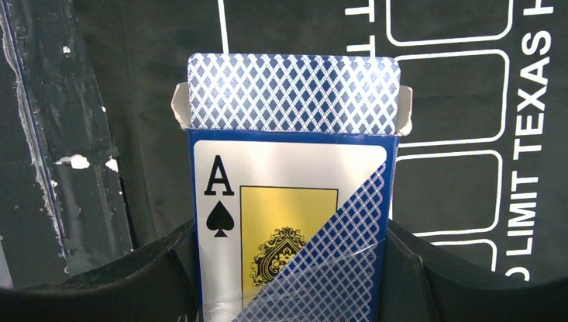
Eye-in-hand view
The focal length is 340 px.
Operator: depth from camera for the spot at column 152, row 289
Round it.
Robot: 0.09 meters
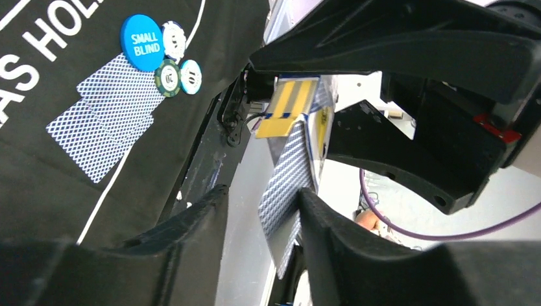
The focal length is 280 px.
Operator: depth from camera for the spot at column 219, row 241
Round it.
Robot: 0.11 meters
